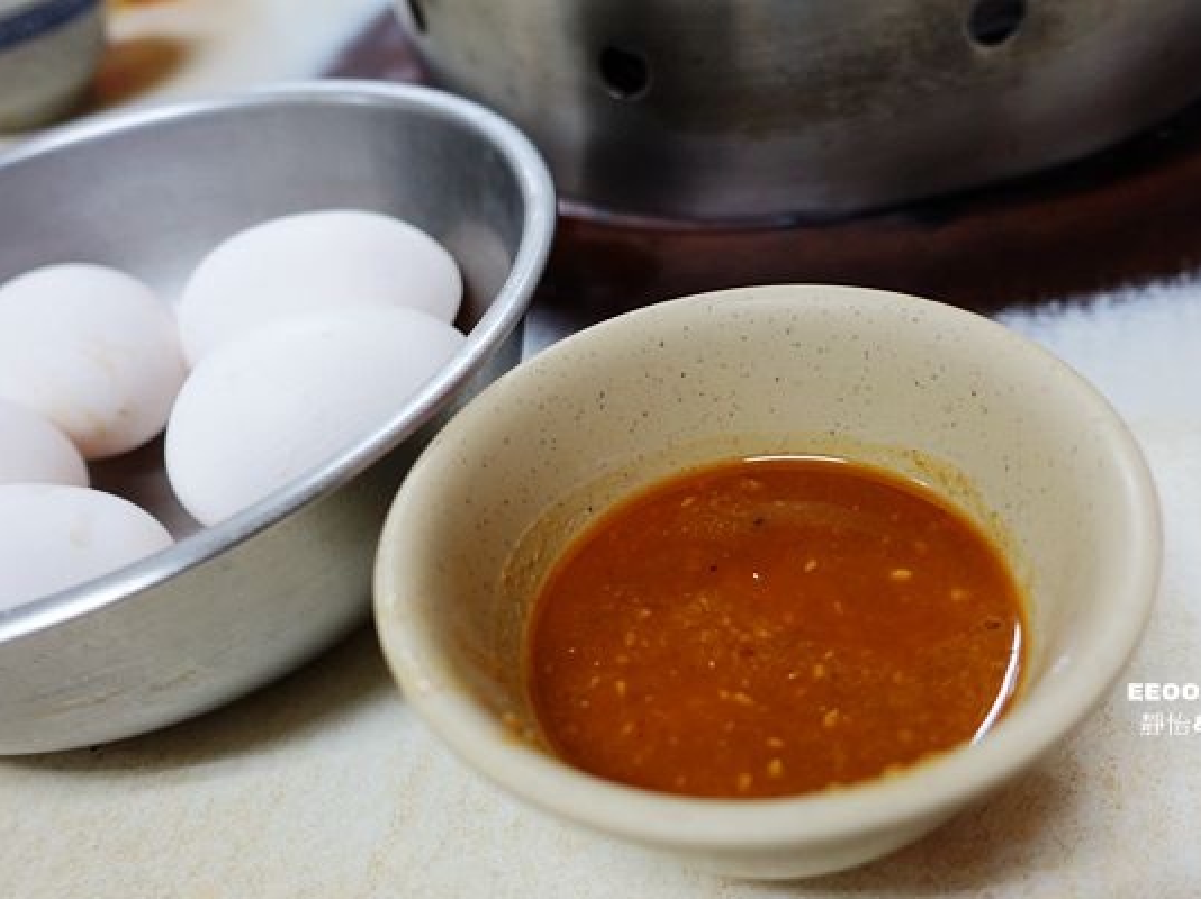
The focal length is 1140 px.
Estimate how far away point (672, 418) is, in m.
0.148
